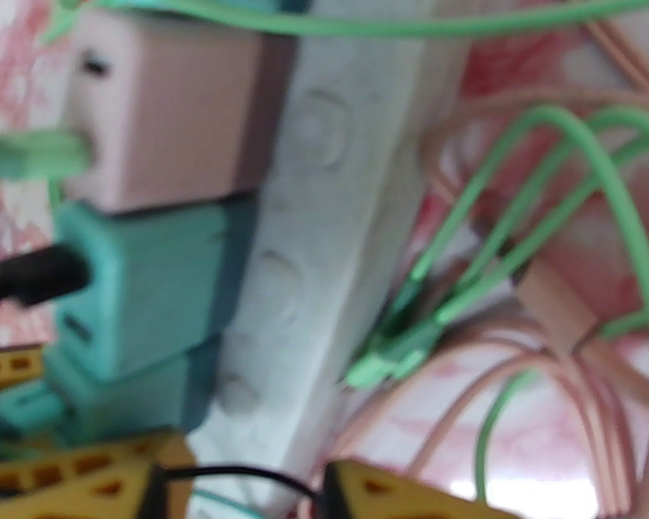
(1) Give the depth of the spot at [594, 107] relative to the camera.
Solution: It's 0.109 meters away.
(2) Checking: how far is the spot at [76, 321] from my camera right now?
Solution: Roughly 0.120 meters from the viewpoint.
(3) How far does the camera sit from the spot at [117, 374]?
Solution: 0.121 meters from the camera.
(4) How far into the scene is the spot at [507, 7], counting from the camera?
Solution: 0.116 meters, roughly.
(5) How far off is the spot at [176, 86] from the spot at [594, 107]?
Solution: Roughly 0.092 meters in a straight line.
